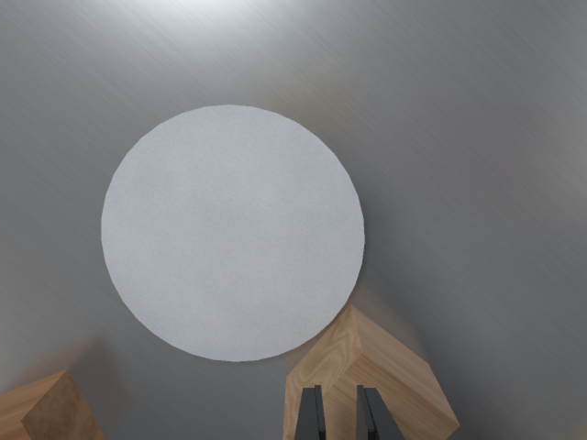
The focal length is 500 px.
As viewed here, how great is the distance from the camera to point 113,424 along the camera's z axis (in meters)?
0.19

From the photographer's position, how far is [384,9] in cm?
15.5

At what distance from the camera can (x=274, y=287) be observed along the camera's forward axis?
16.9 centimetres

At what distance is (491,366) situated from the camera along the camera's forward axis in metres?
0.18

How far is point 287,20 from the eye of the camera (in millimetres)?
156

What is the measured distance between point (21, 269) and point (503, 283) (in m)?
0.17

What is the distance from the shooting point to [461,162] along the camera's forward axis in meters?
0.16

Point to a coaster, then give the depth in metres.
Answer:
(232, 233), 0.166 metres

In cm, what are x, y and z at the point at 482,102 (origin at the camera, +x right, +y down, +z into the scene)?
(6.0, -3.7, 16.0)

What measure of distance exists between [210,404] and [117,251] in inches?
2.59

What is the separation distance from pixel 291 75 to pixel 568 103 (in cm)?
8.8

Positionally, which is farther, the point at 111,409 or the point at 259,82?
the point at 111,409

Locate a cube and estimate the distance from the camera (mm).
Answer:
[370,366], 140 mm

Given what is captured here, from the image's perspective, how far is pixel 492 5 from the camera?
15.4 cm

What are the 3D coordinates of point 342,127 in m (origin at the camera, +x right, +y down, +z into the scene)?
(0.016, -0.030, 0.162)

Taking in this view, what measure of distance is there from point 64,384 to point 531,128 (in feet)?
0.59

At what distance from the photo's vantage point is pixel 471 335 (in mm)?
176
